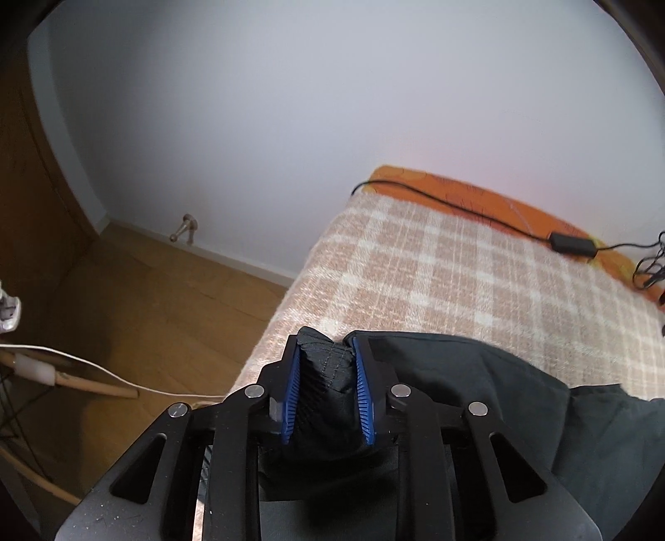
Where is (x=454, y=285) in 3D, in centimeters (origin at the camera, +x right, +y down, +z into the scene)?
(8.9, 0.7, 17.0)

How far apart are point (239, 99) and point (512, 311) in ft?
1.351

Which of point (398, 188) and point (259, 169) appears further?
point (259, 169)

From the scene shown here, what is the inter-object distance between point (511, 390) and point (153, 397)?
643 millimetres

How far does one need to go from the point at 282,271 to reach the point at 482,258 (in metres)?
0.476

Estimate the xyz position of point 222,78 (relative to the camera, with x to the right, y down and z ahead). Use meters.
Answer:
(-0.159, -0.290, 0.266)

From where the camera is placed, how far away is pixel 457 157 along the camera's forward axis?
0.242 meters

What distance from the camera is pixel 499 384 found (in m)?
0.114

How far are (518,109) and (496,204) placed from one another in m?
0.114

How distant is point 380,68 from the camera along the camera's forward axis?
20.1 cm

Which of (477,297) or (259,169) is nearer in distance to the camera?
(477,297)

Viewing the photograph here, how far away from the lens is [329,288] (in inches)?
6.92

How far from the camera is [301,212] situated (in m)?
0.423

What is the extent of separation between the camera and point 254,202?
451mm

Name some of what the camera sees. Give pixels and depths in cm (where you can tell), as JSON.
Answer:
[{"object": "beige-and-white checked blanket", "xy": [478, 271], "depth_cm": 17.7}, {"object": "checked bed blanket", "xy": [457, 266], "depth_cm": 18.1}, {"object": "power adapter", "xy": [572, 244]}, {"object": "black cable", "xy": [457, 207]}, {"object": "orange sheet", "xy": [478, 196], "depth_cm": 24.2}]

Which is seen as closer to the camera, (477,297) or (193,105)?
(477,297)

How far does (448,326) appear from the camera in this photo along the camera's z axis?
0.150 metres

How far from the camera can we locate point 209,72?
260 millimetres
